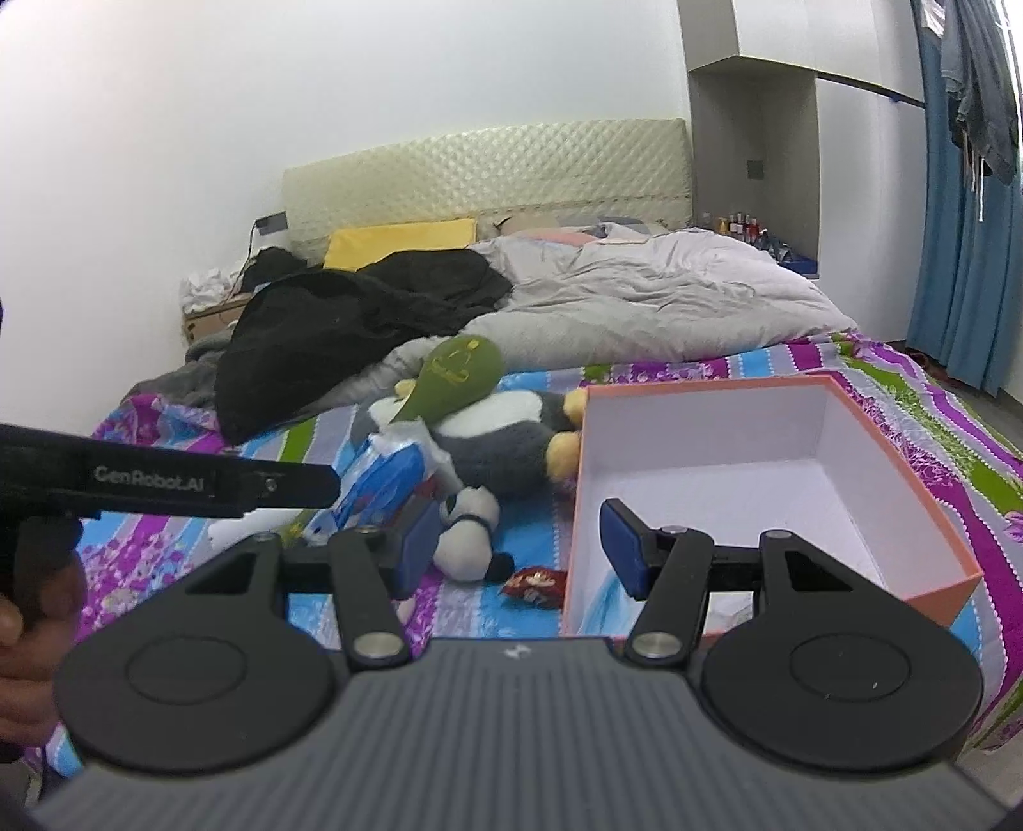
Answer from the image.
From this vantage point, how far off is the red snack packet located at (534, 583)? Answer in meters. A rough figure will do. 0.40 meters
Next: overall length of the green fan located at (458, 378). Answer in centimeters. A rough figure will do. 13 centimeters
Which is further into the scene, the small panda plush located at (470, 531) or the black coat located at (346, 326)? the black coat
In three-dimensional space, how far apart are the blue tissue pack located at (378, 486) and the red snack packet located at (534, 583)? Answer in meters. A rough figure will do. 0.18 meters
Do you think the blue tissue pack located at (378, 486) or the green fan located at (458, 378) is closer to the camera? the blue tissue pack
